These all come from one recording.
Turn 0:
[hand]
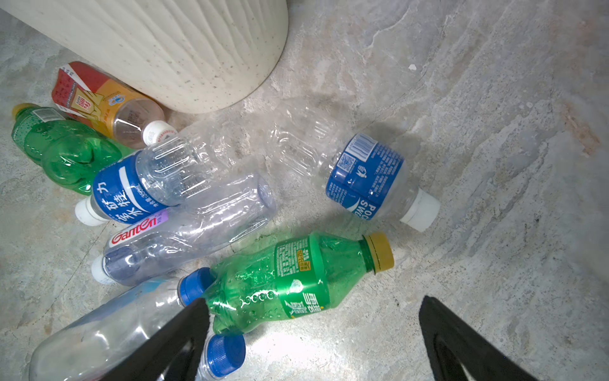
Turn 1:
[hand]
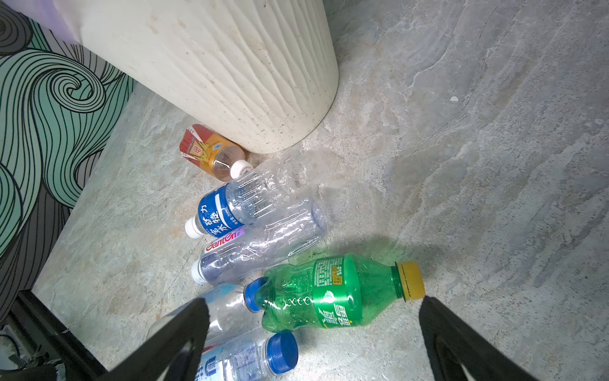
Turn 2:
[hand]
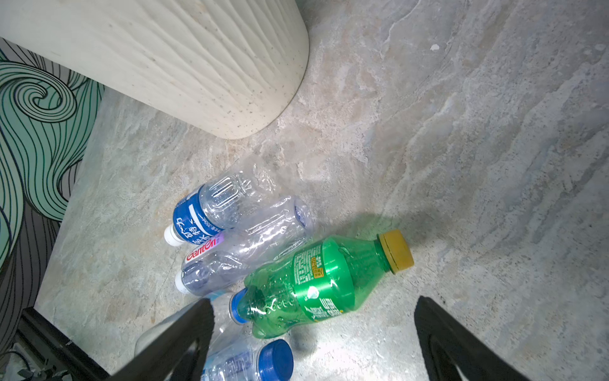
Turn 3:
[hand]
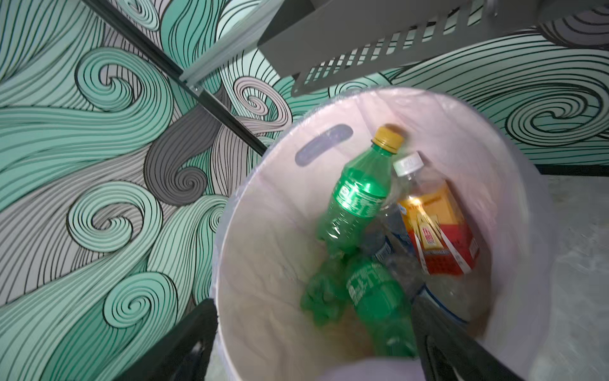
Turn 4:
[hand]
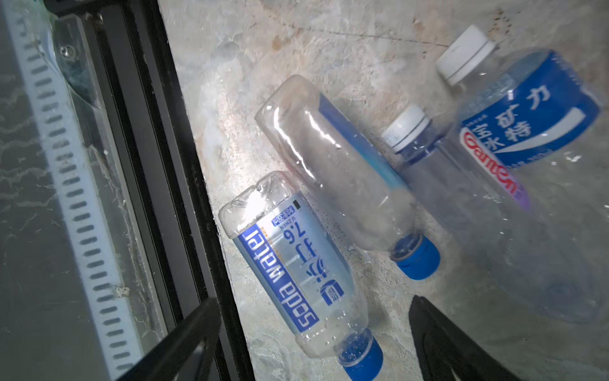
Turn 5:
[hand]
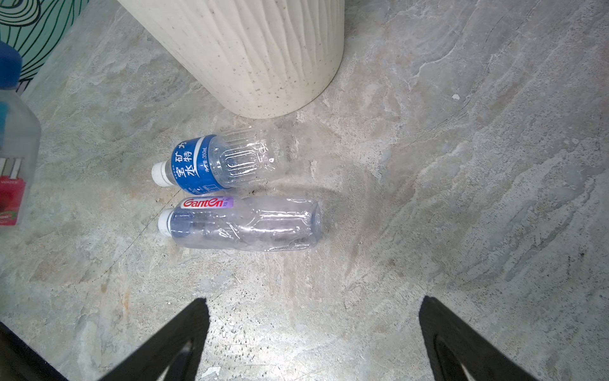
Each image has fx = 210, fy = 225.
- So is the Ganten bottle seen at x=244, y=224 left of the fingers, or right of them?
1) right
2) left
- 2
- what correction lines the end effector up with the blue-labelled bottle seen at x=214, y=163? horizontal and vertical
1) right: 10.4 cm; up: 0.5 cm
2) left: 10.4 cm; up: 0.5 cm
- 2
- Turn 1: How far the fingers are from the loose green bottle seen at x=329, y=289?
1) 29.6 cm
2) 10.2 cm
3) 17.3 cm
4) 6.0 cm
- 2
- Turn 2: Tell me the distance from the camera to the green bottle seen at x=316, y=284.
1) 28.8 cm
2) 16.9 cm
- 2
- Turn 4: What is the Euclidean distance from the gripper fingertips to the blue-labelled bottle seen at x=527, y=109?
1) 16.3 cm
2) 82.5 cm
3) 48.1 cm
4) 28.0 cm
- 1
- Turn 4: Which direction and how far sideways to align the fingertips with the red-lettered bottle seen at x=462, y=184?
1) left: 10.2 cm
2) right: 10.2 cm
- 2
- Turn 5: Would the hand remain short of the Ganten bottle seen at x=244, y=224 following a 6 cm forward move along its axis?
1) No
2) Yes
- 2
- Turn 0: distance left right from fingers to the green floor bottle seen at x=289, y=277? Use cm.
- Left: 1.6 cm
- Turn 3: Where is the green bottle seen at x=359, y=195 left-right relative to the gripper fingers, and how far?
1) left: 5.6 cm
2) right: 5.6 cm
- 2
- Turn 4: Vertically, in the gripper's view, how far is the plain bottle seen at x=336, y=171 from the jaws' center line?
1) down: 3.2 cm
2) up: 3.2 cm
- 2
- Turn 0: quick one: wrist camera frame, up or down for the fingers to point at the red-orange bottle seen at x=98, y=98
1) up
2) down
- 1
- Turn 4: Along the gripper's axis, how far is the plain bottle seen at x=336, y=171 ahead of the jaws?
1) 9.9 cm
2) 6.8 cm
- 2
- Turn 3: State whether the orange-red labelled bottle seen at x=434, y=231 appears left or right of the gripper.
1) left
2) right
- 2
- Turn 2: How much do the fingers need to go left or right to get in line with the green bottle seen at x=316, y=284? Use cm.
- Right: 0.5 cm
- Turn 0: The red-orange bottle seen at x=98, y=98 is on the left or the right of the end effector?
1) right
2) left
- 2
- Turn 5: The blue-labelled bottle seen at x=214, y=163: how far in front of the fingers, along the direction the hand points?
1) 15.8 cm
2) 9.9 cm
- 1
